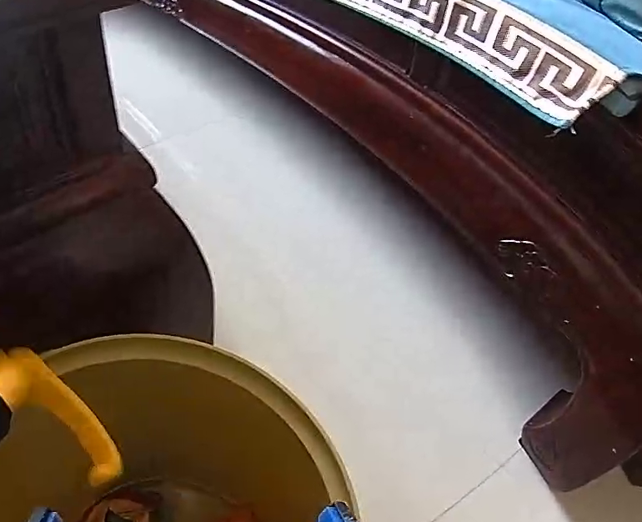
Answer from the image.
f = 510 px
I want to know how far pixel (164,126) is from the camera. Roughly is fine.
98 cm.

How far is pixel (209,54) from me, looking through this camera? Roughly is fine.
121 cm.

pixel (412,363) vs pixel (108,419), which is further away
Pixel (412,363).

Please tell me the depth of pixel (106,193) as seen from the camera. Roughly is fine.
28 cm.

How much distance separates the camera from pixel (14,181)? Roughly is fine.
25 cm.

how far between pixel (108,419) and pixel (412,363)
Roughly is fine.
43 cm.

